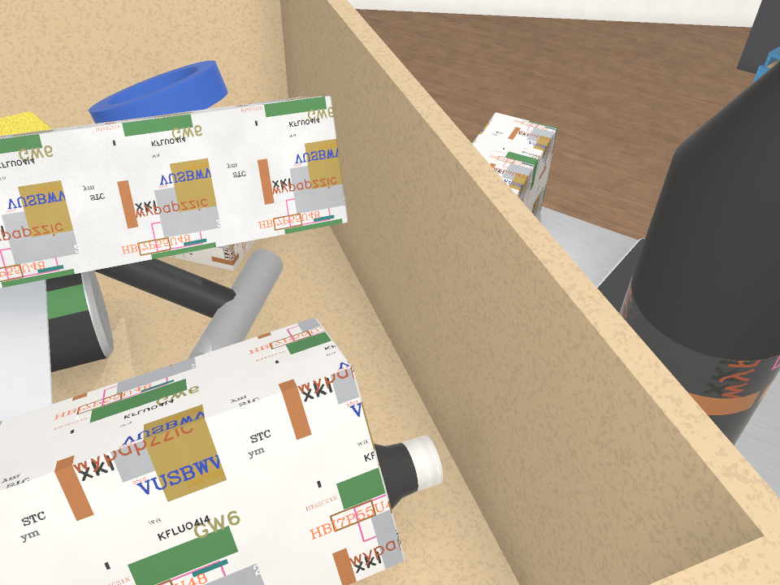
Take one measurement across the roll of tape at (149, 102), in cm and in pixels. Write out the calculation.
True size: about 9.9 cm
Edge pixels: (94, 121), (222, 78)
Size in the image = sqrt((222 - 94)^2 + (121 - 78)^2) = 135 px
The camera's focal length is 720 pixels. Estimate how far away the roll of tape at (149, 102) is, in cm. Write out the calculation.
Depth = focal length * true size / size in the image = 720 * 9.9 / 135 = 52.8 cm
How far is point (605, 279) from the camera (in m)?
0.614
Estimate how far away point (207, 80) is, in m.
0.539
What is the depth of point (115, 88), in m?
0.635
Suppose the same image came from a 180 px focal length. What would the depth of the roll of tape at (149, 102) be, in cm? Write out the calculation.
Depth = focal length * true size / size in the image = 180 * 9.9 / 135 = 13.2 cm
